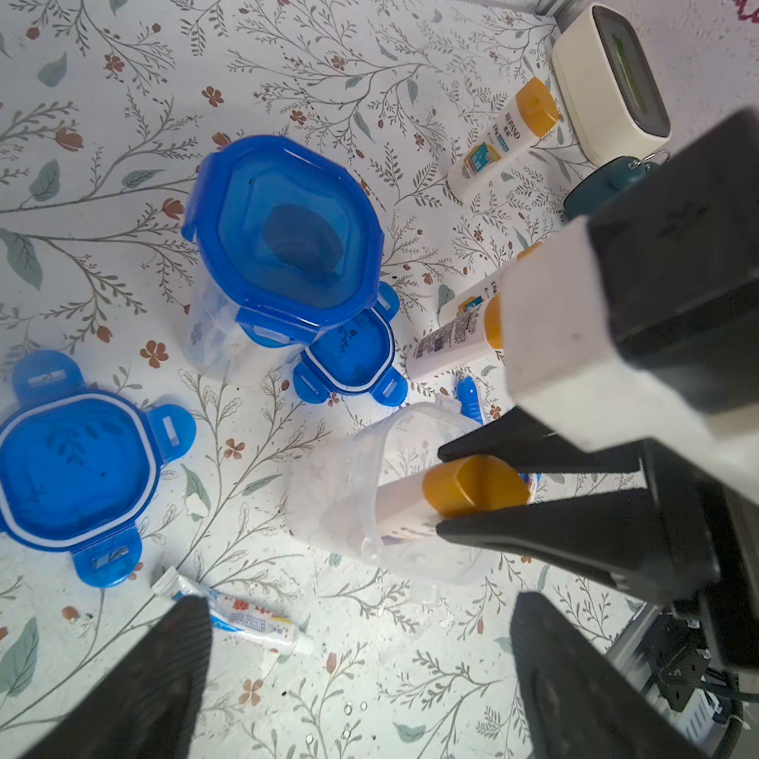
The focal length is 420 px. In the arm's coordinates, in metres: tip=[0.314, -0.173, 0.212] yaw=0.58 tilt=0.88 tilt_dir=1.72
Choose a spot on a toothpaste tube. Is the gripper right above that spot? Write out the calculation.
Toothpaste tube: at (240, 618)
Going straight down, the gripper lands at: (228, 552)
Error right in the picture ≈ 0.009 m
Error up in the picture ≈ -0.034 m
Picture right, in the arm's axes = (cos(yaw), sin(yaw)) = (cos(0.58), sin(0.58)) = (0.836, 0.548)
Picture up, in the arm's axes = (-sin(yaw), cos(yaw)) = (-0.548, 0.836)
Move = error right * picture right + error up * picture up = 0.009 * (0.836, 0.548) + (-0.034) * (-0.548, 0.836) = (0.026, -0.023) m
Goal = tip + move = (0.314, -0.173) + (0.026, -0.023) = (0.340, -0.196) m
Distance to move = sqrt(0.026^2 + (-0.023)^2) = 0.035 m
Lined up (within 0.02 m)? 0.035 >= 0.02, so no
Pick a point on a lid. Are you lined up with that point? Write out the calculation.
Lid: at (282, 225)
Going straight down, the gripper lands at: (228, 552)
Error right in the picture ≈ -0.012 m (measured in the arm's xy plane; from this camera angle, the point appears right of the landing spot)
Error up in the picture ≈ 0.132 m
Picture right, in the arm's axes = (cos(yaw), sin(yaw)) = (cos(0.58), sin(0.58)) = (0.836, 0.548)
Picture up, in the arm's axes = (-sin(yaw), cos(yaw)) = (-0.548, 0.836)
Move = error right * picture right + error up * picture up = -0.012 * (0.836, 0.548) + 0.132 * (-0.548, 0.836) = (-0.082, 0.104) m
Goal = tip + move = (0.314, -0.173) + (-0.082, 0.104) = (0.232, -0.069) m
Distance to move = sqrt((-0.082)^2 + 0.104^2) = 0.132 m
Lined up (within 0.02 m)? 0.132 >= 0.02, so no
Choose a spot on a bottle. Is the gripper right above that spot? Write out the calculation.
Bottle: at (526, 119)
Going straight down, the gripper lands at: (228, 552)
Error right in the picture ≈ 0.206 m
Error up in the picture ≈ 0.335 m
Picture right, in the arm's axes = (cos(yaw), sin(yaw)) = (cos(0.58), sin(0.58)) = (0.836, 0.548)
Picture up, in the arm's axes = (-sin(yaw), cos(yaw)) = (-0.548, 0.836)
Move = error right * picture right + error up * picture up = 0.206 * (0.836, 0.548) + 0.335 * (-0.548, 0.836) = (-0.011, 0.393) m
Goal = tip + move = (0.314, -0.173) + (-0.011, 0.393) = (0.303, 0.220) m
Distance to move = sqrt((-0.011)^2 + 0.393^2) = 0.393 m
Lined up (within 0.02 m)? 0.393 >= 0.02, so no
